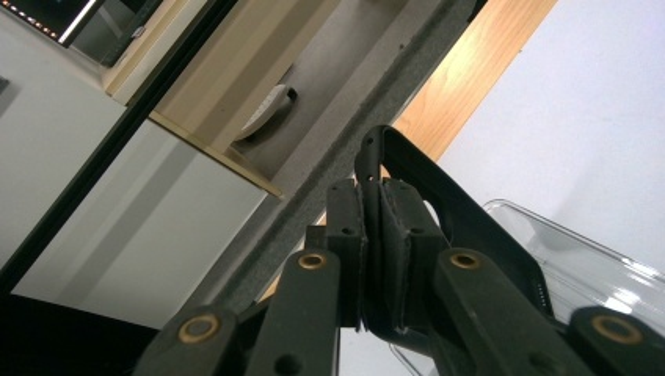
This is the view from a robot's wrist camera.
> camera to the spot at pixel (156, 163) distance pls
113.5 cm.
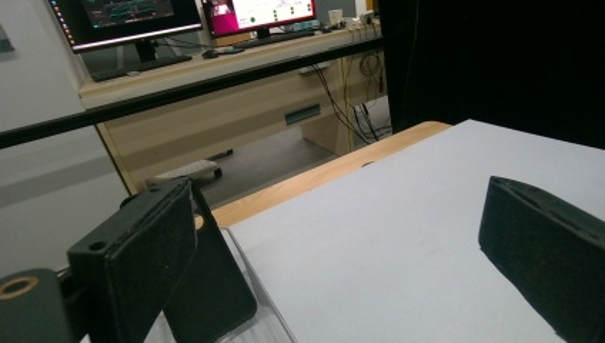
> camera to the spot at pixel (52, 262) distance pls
127.6 cm.
